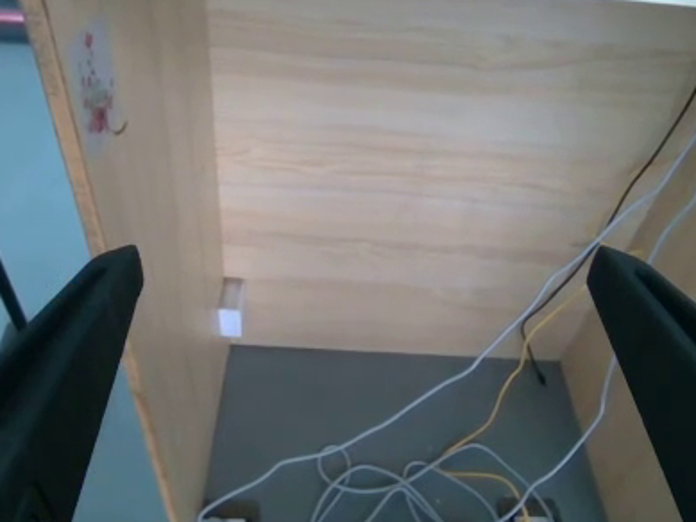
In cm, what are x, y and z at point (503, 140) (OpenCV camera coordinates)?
(25.2, -19.1, 100.9)

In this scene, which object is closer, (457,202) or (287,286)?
(457,202)

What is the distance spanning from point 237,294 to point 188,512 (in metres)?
0.404

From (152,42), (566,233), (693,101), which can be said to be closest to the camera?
(152,42)

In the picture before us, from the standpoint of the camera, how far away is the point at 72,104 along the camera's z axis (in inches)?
14.95

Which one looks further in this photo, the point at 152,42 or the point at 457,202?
the point at 457,202

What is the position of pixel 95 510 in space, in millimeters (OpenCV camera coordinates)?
(-454, 452, 1056)

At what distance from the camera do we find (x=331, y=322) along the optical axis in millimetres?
1298

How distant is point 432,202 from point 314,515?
614mm

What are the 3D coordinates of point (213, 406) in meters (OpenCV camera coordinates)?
(-0.261, 0.290, 1.162)

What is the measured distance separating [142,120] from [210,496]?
2.644ft

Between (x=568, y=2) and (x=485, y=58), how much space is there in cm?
12.7

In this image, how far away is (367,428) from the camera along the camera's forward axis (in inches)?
48.58

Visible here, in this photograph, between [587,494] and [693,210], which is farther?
[587,494]

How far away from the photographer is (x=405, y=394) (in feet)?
4.253

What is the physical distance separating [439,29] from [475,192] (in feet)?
0.980

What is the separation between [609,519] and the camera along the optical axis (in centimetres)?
116.3

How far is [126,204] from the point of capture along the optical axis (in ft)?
1.674

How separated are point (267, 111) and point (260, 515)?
718 mm

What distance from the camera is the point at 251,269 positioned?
1.183 meters

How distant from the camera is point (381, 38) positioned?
891mm

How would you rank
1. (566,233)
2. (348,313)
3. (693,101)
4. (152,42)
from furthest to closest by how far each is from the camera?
(348,313) → (566,233) → (693,101) → (152,42)

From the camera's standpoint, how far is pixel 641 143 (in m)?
1.023
